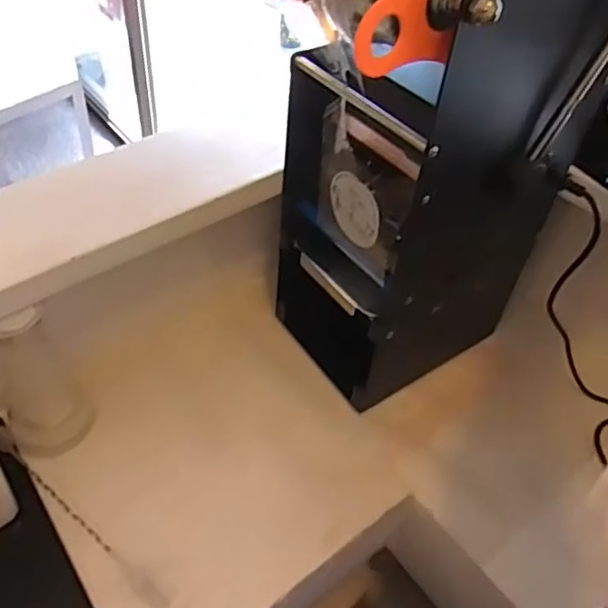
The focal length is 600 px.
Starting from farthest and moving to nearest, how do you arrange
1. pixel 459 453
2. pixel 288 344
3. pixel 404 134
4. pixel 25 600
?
1. pixel 288 344
2. pixel 459 453
3. pixel 25 600
4. pixel 404 134

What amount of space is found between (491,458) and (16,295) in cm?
60.6

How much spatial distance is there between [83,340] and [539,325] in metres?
0.667

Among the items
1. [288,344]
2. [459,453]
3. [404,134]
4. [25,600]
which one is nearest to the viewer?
[404,134]

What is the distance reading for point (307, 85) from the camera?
61.6 cm

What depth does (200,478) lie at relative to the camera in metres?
0.761

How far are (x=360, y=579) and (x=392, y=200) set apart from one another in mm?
666

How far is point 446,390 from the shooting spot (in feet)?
2.885

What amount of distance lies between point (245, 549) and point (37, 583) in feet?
0.775

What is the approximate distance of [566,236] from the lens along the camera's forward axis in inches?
34.04

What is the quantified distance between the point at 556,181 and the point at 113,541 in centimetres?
64.8

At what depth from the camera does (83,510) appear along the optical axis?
27.47 inches

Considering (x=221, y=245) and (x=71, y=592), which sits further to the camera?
(x=221, y=245)

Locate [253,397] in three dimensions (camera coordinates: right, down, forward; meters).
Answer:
(-0.072, 0.131, 0.844)

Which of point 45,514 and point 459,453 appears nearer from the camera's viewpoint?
point 45,514

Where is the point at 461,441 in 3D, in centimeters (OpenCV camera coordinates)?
(20.7, 18.1, 82.3)

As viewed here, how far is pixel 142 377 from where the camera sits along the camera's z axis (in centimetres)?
81.9

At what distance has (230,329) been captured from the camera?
884mm

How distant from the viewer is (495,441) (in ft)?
2.680

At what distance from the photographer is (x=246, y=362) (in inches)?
34.16

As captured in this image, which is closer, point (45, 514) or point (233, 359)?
point (45, 514)

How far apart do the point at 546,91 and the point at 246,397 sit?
52.8 centimetres

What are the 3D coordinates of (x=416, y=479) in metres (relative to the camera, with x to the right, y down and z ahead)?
(0.142, 0.222, 0.788)
